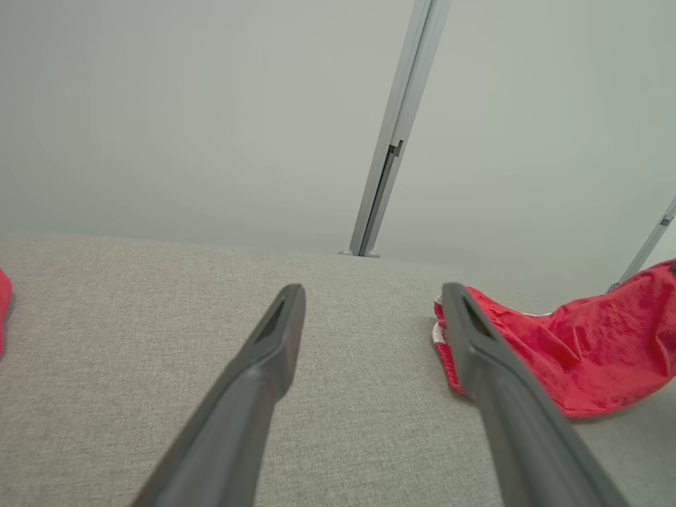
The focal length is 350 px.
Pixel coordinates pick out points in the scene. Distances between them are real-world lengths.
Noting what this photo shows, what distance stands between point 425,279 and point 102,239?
37.9 centimetres

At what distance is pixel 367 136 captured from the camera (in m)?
0.696

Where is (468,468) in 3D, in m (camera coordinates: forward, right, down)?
(0.215, 0.087, 0.145)

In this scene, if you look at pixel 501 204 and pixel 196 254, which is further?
pixel 501 204

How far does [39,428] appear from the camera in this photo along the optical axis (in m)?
0.193

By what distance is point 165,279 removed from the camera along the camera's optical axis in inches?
13.38

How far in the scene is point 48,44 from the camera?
0.521 m

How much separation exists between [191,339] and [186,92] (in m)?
0.474

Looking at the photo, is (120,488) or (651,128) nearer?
(120,488)

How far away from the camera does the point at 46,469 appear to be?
176mm

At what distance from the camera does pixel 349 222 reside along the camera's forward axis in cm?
77.5

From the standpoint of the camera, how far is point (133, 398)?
0.721 ft

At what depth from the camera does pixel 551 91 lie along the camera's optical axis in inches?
29.04

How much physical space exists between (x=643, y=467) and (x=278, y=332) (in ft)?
1.130

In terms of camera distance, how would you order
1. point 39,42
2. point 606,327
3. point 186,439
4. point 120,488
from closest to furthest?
point 186,439 < point 120,488 < point 606,327 < point 39,42

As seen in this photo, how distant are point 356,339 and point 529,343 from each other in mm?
171

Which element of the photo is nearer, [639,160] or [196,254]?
[196,254]

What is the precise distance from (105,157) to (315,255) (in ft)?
1.337

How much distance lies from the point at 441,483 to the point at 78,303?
0.974 ft

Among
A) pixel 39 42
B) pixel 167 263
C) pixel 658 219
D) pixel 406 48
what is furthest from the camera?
pixel 658 219

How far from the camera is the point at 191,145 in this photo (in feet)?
2.061

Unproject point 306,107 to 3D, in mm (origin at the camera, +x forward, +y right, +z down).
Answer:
(644, -55, -263)

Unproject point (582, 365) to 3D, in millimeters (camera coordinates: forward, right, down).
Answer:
(293, 229, 106)
